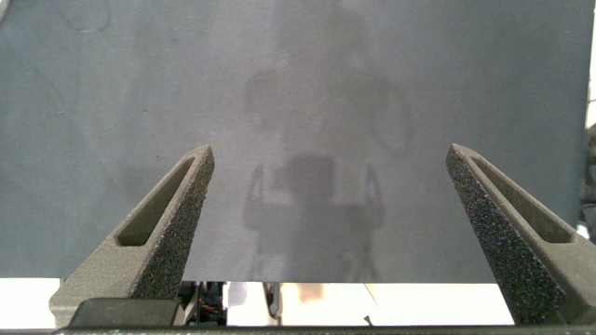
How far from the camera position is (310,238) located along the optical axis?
0.293 meters

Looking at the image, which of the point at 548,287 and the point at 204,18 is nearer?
the point at 548,287

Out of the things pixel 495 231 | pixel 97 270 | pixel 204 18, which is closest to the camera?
pixel 97 270

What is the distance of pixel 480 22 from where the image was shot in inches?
11.24

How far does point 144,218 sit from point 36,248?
29.3 centimetres

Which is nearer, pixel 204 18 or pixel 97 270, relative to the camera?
pixel 97 270

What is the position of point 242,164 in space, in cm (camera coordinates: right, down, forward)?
(-5.6, -0.4, 28.6)

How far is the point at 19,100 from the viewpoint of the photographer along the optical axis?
0.276 metres

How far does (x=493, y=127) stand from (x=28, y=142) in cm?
44.0

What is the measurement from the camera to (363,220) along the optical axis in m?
0.293

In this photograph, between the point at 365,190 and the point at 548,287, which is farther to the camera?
the point at 365,190

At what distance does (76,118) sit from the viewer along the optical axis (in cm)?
27.9

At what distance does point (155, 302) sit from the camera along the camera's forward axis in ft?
0.204

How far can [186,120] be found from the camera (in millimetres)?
282

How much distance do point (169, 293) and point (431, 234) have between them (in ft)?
0.883

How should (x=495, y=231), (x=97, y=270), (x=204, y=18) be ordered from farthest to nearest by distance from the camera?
(x=204, y=18) → (x=495, y=231) → (x=97, y=270)

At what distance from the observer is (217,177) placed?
28.7 cm

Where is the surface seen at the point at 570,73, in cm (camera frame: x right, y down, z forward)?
(25.9, -9.1, 29.1)

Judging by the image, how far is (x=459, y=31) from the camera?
28.5 centimetres

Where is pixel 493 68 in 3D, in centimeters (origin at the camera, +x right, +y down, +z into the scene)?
(18.3, -9.6, 28.8)

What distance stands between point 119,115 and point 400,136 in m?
0.265

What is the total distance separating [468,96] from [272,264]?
250mm

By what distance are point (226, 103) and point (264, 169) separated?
7.1 cm
